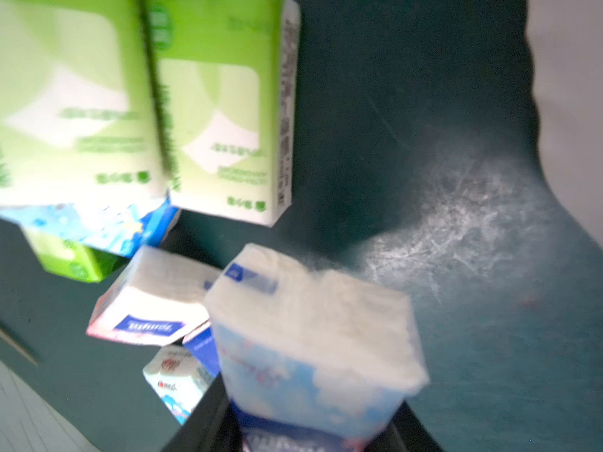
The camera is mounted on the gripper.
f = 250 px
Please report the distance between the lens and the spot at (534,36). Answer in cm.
7.8cm.

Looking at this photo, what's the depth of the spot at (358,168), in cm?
11.3cm.

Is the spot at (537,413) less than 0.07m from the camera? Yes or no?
No.

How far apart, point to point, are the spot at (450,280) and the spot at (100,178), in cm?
15.3cm.

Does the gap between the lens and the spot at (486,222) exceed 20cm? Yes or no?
No.

